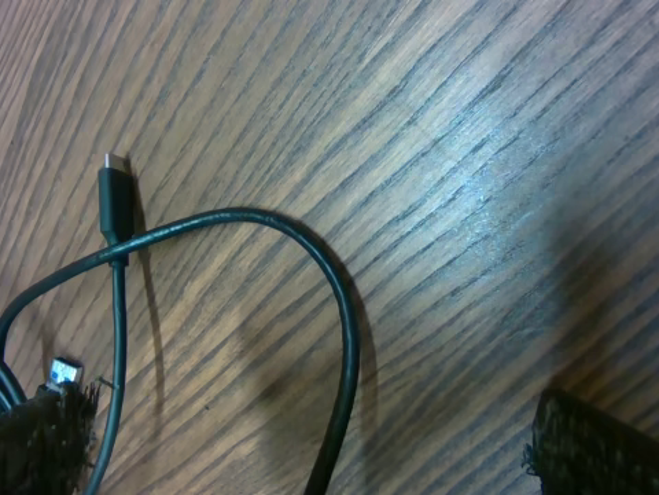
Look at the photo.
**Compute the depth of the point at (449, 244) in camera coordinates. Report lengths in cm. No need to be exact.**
12

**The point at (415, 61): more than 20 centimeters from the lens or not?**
Nope.

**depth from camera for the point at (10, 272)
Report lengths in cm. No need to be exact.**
20

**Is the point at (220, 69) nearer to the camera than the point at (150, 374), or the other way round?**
point at (220, 69)

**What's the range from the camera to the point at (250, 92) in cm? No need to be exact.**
14

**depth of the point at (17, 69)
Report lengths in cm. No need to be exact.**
19

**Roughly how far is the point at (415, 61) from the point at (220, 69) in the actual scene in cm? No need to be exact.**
6

